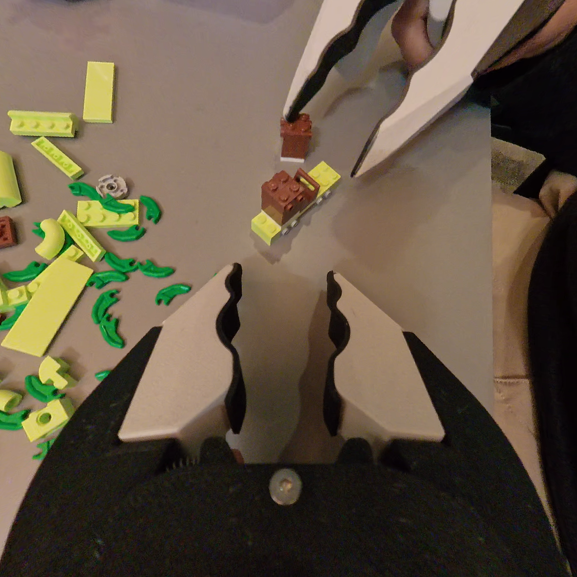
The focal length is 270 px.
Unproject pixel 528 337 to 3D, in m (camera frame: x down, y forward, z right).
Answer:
(0.033, 0.181, 0.160)

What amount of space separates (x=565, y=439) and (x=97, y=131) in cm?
32.9

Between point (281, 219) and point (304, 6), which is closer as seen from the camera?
point (281, 219)

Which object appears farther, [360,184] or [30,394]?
[360,184]

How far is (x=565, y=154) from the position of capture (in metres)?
0.25

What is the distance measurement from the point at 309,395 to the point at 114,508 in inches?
4.25

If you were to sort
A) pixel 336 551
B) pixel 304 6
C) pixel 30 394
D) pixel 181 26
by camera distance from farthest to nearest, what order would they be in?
pixel 304 6 → pixel 181 26 → pixel 30 394 → pixel 336 551

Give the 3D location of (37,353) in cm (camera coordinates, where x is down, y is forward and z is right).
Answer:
(3.1, 13.1, -12.0)

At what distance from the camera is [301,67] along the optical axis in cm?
15.1

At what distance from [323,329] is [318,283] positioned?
0.091 feet

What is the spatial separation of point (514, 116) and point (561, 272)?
15.2cm

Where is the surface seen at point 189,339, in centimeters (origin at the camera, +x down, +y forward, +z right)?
(1.7, 8.8, -3.2)

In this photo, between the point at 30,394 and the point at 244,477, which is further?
the point at 30,394

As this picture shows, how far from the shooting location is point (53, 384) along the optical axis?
0.425 feet

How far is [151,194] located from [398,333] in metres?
0.16

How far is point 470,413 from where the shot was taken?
0.07m

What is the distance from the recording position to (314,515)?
0.04 meters

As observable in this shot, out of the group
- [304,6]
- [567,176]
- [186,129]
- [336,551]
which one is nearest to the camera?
[336,551]

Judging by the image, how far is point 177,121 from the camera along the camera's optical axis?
18.8 cm

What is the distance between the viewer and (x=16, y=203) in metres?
0.15

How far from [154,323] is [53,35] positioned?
0.22m

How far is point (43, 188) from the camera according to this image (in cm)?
16.2

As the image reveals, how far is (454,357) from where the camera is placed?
160 mm
